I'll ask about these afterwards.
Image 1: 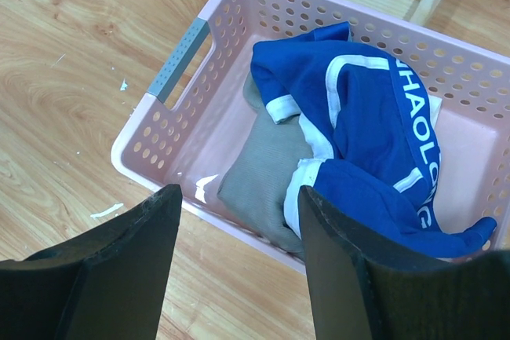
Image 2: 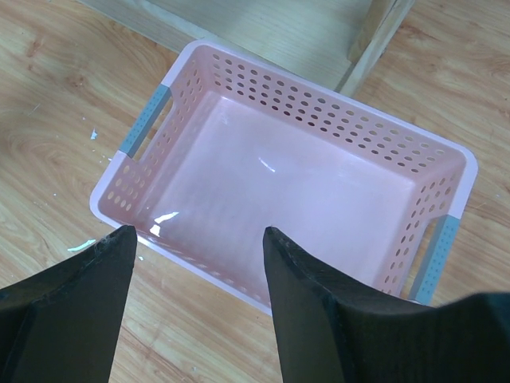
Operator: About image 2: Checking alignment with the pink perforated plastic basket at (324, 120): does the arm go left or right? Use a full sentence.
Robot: Relative to the gripper, the pink perforated plastic basket at (324, 120) is on the right.
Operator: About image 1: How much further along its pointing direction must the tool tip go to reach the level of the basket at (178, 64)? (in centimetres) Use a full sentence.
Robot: The fingertips would draw level with the basket at (178, 64) after a forward move of 14.9 centimetres.
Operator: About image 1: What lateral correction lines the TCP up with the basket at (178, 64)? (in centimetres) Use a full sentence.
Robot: The off-center distance of the basket at (178, 64) from the gripper centerline is 5.5 centimetres left.
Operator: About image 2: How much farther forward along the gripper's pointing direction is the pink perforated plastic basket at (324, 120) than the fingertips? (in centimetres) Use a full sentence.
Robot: Along where the gripper points, the separation between its tips and the pink perforated plastic basket at (324, 120) is 21.0 centimetres.
